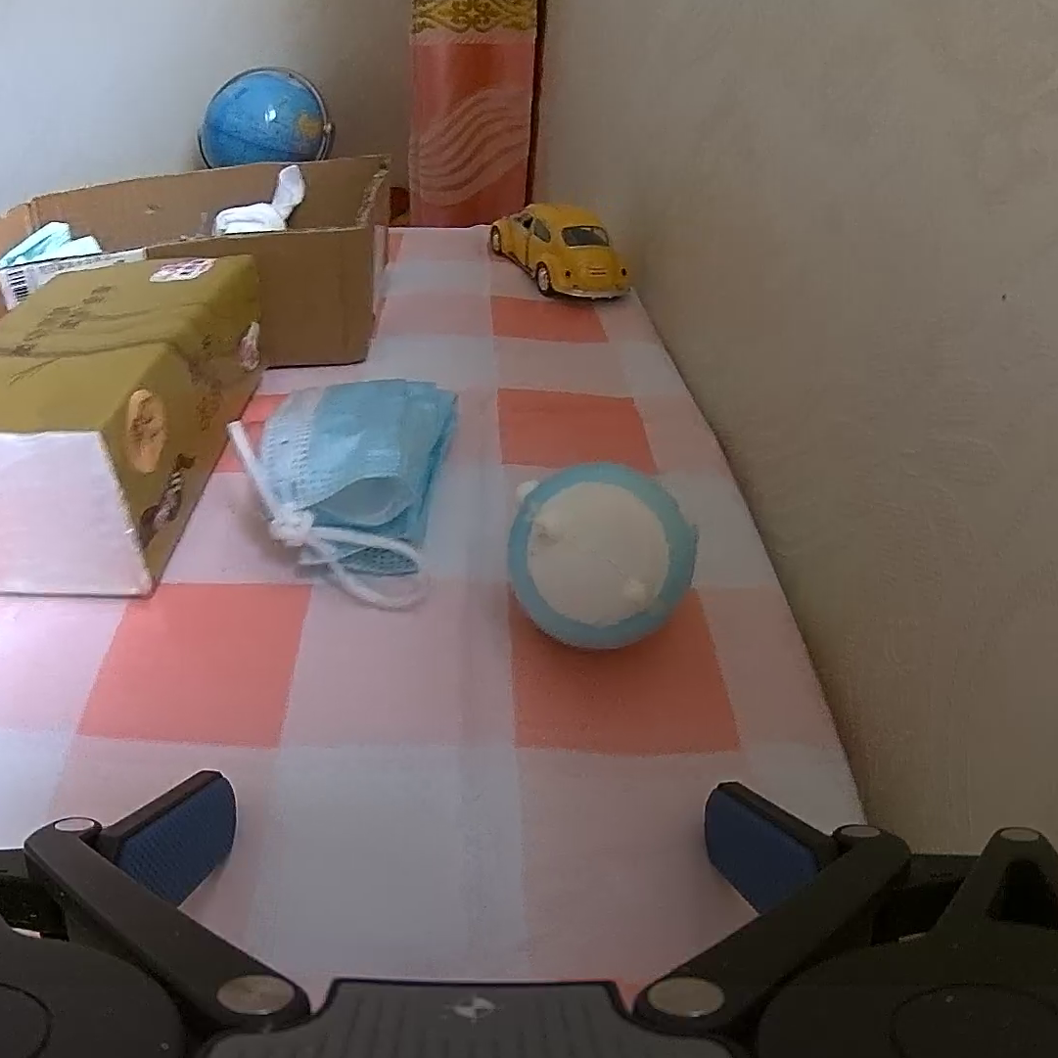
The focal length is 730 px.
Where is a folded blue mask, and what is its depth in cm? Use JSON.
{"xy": [360, 462], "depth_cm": 19.0}
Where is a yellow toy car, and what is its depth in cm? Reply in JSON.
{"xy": [567, 248], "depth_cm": 35.3}
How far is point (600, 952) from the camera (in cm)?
13.1
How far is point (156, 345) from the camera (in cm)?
18.8
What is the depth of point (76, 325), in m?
0.198
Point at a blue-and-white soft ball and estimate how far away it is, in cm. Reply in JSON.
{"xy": [601, 555], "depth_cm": 16.0}
